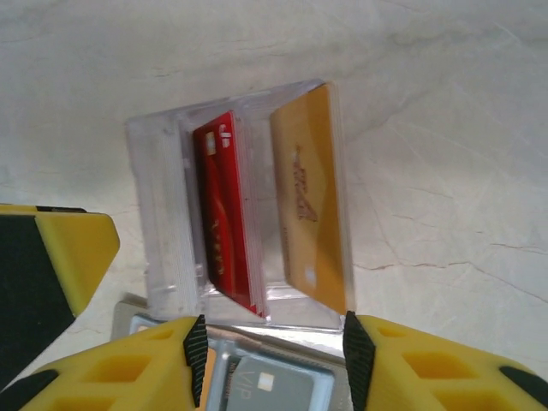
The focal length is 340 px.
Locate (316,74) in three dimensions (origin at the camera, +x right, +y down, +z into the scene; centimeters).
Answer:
(2.6, -7.5, 18.9)

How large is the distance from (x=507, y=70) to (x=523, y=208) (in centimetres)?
7.2

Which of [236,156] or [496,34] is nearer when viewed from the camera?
[236,156]

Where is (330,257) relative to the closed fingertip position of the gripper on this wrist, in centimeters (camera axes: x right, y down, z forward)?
(2.1, -1.6, 3.5)

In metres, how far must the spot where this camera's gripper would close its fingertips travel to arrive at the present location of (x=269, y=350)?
0.126

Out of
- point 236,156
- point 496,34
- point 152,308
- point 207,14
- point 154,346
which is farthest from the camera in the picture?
point 152,308

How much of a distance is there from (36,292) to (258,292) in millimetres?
80

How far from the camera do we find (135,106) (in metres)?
0.213

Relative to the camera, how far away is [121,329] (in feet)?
0.750

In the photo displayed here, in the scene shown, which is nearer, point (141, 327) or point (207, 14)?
point (207, 14)

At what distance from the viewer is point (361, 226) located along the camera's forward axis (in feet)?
0.633

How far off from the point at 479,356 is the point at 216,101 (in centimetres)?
18.1

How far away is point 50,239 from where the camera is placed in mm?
102

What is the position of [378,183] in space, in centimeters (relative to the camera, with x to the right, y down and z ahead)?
(6.1, -1.3, 18.9)

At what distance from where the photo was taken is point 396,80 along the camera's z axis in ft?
0.596

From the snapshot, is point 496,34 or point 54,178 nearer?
point 496,34

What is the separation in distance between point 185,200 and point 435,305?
14.9 cm

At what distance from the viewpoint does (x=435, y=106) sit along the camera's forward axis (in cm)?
17.9

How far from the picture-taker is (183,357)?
73 millimetres

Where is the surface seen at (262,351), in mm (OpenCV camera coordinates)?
(-5, 89, 207)

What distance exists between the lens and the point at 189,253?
157mm

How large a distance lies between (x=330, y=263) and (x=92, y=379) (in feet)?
0.287

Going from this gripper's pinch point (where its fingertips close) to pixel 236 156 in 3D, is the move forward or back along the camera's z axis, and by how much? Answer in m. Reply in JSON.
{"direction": "forward", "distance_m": 0.048}

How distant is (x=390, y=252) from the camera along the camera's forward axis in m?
0.191

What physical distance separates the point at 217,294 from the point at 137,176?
0.300 feet

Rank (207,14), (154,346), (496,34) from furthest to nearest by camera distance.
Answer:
(207,14)
(496,34)
(154,346)

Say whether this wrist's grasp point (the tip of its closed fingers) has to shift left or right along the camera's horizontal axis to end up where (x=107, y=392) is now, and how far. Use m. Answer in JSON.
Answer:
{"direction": "left", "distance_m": 0.029}
